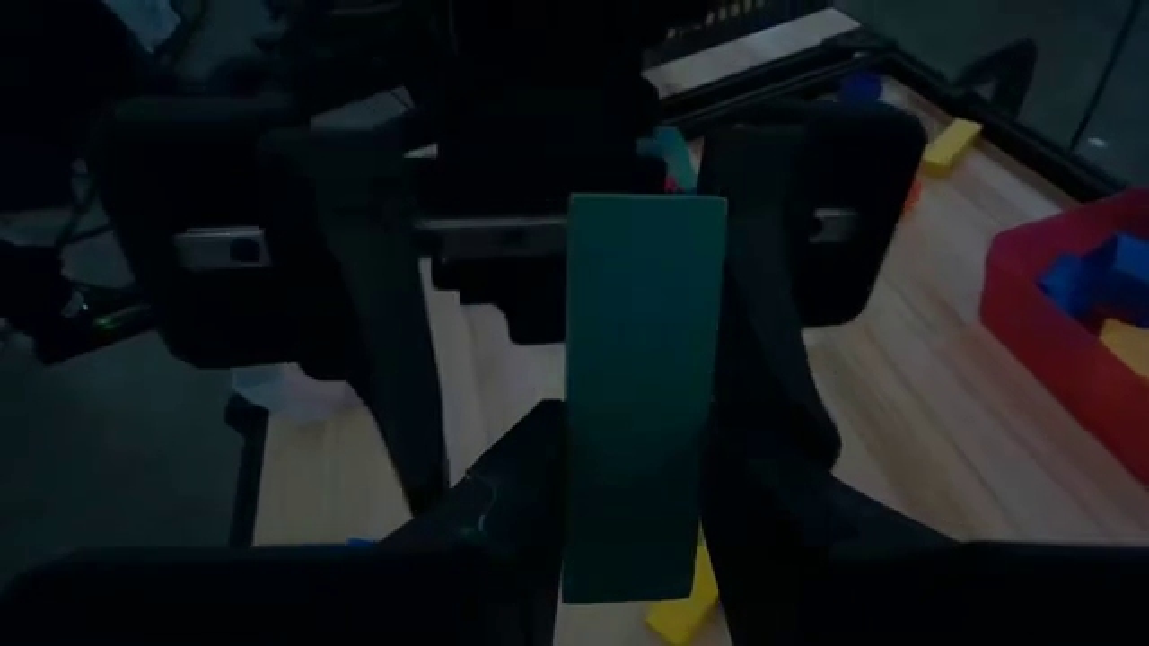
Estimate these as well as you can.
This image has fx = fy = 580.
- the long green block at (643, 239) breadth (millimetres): 23
